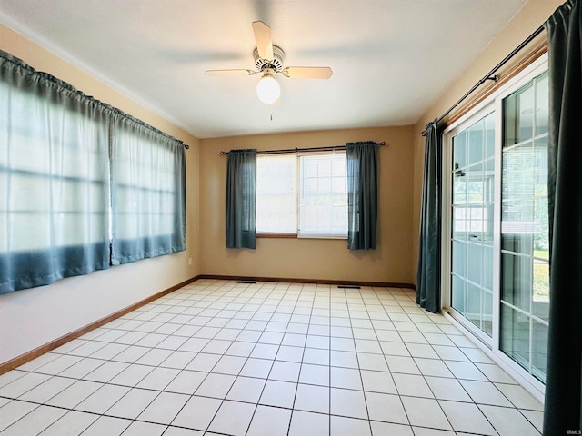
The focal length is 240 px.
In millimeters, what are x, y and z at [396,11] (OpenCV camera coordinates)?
(728, -1434, 1641)

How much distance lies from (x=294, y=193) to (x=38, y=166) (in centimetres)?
301

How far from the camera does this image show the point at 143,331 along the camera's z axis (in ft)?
7.75

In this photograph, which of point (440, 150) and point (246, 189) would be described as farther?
point (246, 189)

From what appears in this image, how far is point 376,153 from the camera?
376 centimetres

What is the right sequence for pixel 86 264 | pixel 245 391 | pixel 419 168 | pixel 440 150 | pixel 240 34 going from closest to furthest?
pixel 245 391 → pixel 240 34 → pixel 86 264 → pixel 440 150 → pixel 419 168

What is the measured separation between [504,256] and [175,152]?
4.07 metres

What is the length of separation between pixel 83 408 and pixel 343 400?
61.3 inches

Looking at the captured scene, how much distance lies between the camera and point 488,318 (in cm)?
209

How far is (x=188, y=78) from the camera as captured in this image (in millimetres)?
2465

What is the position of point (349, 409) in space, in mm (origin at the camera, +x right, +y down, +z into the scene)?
(346, 1131, 1398)

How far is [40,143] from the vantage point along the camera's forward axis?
188 centimetres

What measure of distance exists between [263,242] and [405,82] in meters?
3.04

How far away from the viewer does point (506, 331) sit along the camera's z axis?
184cm

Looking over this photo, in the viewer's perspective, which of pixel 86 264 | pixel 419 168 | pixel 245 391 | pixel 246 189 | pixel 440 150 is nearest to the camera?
pixel 245 391

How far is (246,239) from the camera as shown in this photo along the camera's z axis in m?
4.16

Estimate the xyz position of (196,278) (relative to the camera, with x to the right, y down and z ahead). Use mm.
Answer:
(-1707, 1097, 4293)

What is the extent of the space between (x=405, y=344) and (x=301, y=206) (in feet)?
8.17

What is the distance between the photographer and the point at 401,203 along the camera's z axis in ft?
12.3

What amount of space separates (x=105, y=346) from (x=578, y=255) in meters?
3.26

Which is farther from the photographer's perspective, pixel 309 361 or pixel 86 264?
pixel 86 264

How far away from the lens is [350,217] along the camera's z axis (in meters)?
3.77
